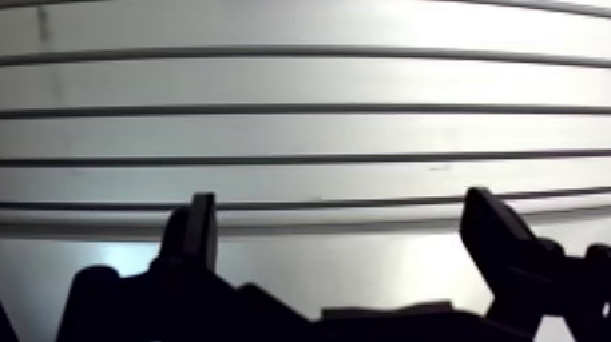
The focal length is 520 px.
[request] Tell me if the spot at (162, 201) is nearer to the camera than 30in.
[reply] Yes
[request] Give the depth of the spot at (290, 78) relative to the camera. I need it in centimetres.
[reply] 40.3cm
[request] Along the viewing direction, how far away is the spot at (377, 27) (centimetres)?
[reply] 38.7cm
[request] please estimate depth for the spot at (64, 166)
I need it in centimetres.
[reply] 42.5cm
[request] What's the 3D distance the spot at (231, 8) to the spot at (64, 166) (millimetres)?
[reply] 209mm
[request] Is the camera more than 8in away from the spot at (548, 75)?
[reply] Yes
